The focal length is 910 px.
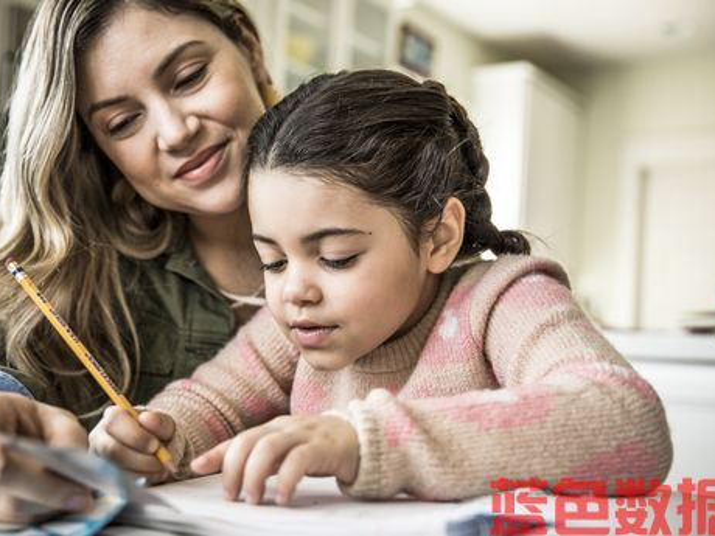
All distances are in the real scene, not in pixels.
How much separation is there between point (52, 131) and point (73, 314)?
22 centimetres

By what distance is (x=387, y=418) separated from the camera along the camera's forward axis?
63cm

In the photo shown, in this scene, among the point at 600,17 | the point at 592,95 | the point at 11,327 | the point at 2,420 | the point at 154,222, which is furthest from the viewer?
the point at 592,95

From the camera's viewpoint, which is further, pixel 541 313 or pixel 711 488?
pixel 711 488

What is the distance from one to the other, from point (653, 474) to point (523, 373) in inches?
5.3

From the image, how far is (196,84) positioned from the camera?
1071 millimetres

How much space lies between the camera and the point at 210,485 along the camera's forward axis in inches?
27.6

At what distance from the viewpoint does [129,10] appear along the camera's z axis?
3.51ft

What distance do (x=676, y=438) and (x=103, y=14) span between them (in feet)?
4.56

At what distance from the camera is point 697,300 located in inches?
235

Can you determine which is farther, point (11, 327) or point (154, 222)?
point (154, 222)

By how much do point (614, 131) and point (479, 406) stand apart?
590 centimetres

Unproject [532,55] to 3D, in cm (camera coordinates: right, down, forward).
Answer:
(114, -140, 600)

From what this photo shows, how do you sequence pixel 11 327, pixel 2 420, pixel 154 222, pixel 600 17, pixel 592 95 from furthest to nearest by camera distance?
pixel 592 95 → pixel 600 17 → pixel 154 222 → pixel 11 327 → pixel 2 420

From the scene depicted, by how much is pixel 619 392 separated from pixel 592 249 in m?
5.81

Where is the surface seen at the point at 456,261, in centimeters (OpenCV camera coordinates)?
(10, -1, 97)

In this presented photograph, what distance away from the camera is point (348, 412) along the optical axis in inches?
25.3

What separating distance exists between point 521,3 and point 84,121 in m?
4.30

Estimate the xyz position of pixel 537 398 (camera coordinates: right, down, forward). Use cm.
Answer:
(13, 9, 65)

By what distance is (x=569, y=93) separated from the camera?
603 cm

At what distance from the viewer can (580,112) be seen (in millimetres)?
6199

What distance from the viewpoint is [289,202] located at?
2.66 feet

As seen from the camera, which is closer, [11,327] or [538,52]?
[11,327]
